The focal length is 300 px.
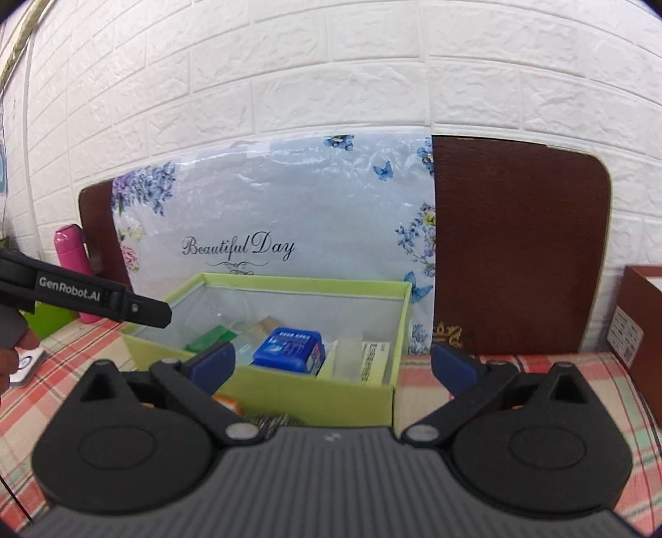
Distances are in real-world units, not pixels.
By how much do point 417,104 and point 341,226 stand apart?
0.501ft

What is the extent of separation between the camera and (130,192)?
0.389 m

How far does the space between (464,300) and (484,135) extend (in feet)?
0.583

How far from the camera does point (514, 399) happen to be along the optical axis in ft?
0.244

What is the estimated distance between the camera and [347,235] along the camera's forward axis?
0.322 metres

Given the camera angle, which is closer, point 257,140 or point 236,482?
point 236,482

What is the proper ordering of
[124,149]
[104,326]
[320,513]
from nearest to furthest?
[320,513], [124,149], [104,326]

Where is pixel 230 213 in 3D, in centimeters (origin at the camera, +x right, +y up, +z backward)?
(-12.0, 6.5, -35.1)

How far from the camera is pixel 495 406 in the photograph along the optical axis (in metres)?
0.069

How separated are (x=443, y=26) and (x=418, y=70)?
0.212 ft

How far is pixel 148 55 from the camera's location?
0.324 meters

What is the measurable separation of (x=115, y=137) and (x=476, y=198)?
544 millimetres

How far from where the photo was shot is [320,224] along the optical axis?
326 mm

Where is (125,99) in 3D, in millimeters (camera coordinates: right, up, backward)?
(-335, 273, -362)

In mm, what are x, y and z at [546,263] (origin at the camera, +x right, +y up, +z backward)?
(229, 5, -270)

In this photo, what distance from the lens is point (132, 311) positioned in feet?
0.490

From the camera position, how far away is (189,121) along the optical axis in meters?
0.349

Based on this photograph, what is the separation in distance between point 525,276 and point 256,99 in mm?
362

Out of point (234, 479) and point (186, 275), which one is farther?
point (186, 275)

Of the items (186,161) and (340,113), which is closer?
(340,113)

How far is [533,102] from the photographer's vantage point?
23.6 centimetres

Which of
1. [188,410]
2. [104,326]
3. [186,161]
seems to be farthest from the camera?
[104,326]

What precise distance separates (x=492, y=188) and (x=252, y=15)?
0.346 meters
